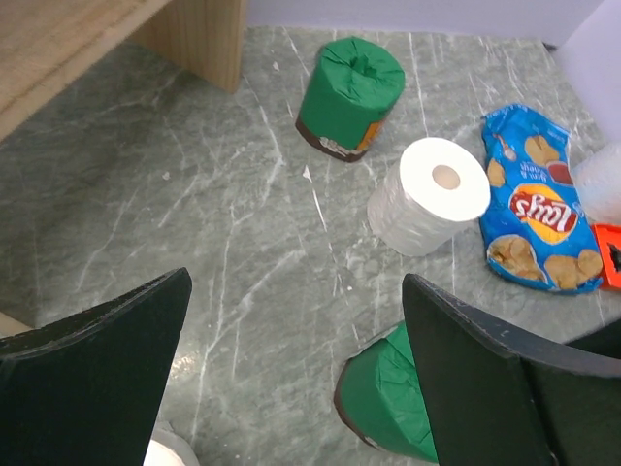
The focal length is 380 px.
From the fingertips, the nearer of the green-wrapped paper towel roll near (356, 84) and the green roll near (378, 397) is the green roll.
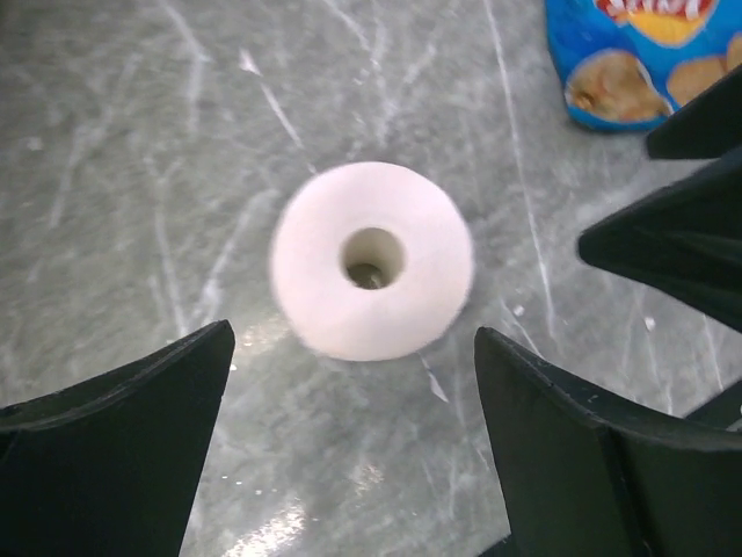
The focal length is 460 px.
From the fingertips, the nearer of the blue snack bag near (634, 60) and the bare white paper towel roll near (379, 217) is the bare white paper towel roll.
